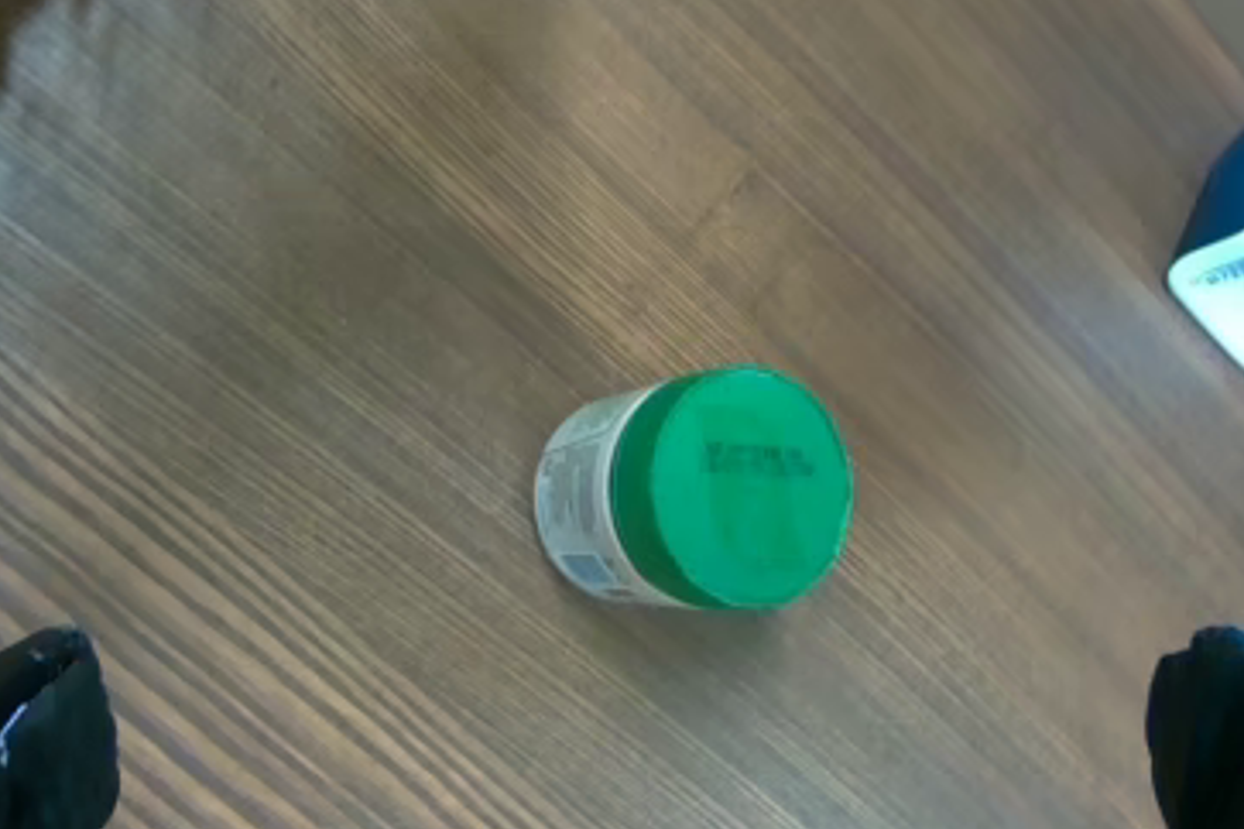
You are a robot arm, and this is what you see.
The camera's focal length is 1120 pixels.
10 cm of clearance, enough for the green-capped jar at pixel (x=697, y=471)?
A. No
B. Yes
B
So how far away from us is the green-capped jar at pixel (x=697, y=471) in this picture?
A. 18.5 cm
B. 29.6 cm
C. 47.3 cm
B
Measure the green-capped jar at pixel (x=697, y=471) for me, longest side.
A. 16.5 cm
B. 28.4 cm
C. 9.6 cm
C
